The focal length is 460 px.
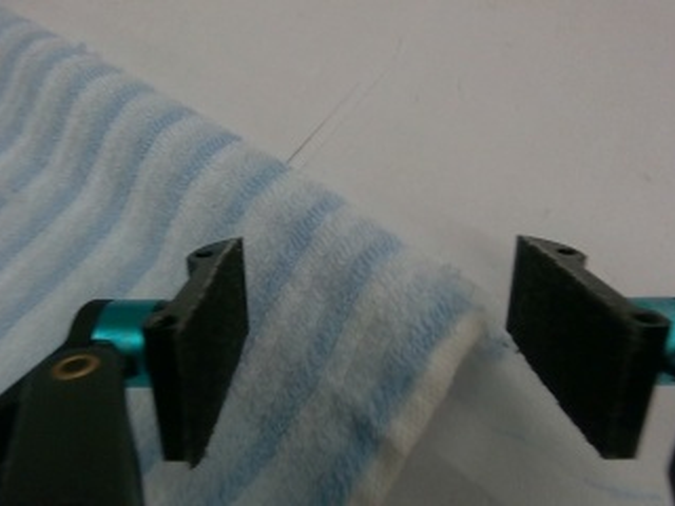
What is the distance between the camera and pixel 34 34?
6.59 inches

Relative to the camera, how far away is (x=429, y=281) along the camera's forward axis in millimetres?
90

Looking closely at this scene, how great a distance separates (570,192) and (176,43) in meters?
0.15

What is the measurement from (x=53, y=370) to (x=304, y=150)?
9.9cm

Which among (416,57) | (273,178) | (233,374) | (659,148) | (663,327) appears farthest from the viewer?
(416,57)

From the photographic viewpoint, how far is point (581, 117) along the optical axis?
13.8 cm

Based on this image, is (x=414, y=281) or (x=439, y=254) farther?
(x=439, y=254)

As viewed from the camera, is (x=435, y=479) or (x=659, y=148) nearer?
(x=435, y=479)

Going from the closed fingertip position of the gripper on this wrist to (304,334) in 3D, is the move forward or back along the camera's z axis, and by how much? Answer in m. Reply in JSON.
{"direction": "back", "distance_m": 0.020}

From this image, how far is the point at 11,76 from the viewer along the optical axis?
164mm

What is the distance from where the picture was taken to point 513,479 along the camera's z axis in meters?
0.10

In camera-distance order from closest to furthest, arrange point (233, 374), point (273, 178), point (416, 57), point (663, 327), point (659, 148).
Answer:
point (663, 327), point (233, 374), point (273, 178), point (659, 148), point (416, 57)

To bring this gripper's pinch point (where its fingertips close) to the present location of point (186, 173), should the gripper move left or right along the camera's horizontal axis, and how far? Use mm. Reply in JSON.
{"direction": "left", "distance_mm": 44}

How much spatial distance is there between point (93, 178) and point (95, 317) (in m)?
0.07

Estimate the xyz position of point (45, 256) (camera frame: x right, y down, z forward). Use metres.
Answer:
(-0.079, 0.001, 0.122)

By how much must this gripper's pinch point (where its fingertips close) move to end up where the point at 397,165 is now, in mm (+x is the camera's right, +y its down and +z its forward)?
(11, -33, 25)

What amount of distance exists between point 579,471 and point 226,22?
0.18m

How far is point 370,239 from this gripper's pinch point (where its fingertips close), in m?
0.02

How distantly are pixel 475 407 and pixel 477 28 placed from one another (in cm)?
12.7

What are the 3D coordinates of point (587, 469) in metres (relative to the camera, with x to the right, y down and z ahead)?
(0.053, 0.046, 0.098)

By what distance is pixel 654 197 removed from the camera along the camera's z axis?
0.12m

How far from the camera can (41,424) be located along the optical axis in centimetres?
5.2

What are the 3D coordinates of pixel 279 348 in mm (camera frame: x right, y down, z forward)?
(-12, 19, 93)

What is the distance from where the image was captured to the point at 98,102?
13.9cm

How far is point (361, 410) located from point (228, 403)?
2.7cm

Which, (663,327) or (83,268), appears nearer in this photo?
(663,327)

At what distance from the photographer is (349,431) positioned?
0.09m
